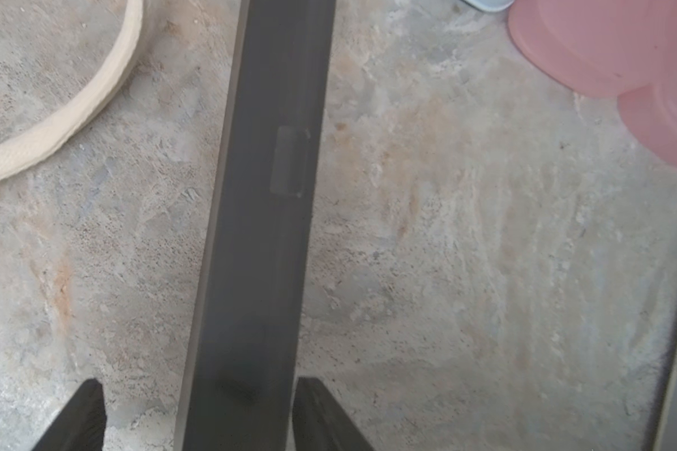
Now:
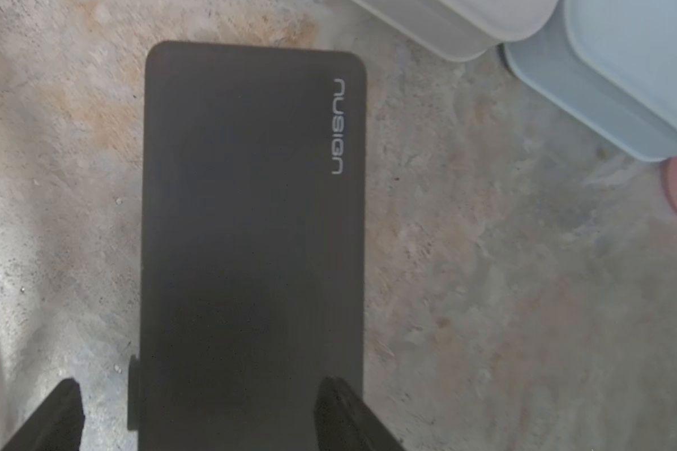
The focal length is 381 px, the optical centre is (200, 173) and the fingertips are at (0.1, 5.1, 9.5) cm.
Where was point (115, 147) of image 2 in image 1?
out of view
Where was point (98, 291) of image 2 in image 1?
[67, 89]
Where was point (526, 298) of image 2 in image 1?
[406, 111]
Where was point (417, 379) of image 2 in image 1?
[322, 169]
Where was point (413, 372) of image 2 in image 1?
[318, 162]
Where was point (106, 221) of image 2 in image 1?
[74, 39]
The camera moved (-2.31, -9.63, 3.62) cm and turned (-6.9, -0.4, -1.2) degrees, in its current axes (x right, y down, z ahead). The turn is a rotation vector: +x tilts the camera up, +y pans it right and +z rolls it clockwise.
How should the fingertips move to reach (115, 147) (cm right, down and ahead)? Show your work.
Same point in image 1: out of view, so can't triangulate
Estimated depth ~ 13.5 cm
Right of the camera = (x - centre x) * depth / focal length = (115 - 200) * 13.5 / 381 = -3.0 cm
Down from the camera = (y - centre y) * depth / focal length = (147 - 173) * 13.5 / 381 = -0.9 cm
Offset = (right, down, depth) - fingertips = (-3.0, -0.9, 13.5) - (0.1, 5.1, 9.5) = (-3.1, -6.0, 4.0) cm
Is that point where the fingertips would close? no
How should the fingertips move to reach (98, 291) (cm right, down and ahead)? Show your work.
Same point in image 1: (67, 89)
Lens distortion: small
Corrected for the turn = (67, 89) rotated by (6.9, 0.4, 1.2) degrees = (68, 37)
Shift in y = 37 - 291 = -254 px
Pixels from centre = 37 - 173 = -136 px
Depth = (focal length * move down - pixels from centre * move ahead) / shift = (381 * (-9.63) - (-136) * 3.62) / (-254) = (-3669.03 - (-492.32)) / (-254) = -3176.71 / (-254) = 12.5 cm
Right of the camera ~ -3.3 cm
Down from the camera ~ 3.6 cm
Offset = (right, down, depth) - fingertips = (-3.3, 3.6, 12.5) - (0.1, 5.1, 9.5) = (-3.4, -1.5, 3.0) cm
Is that point where the fingertips would close? no
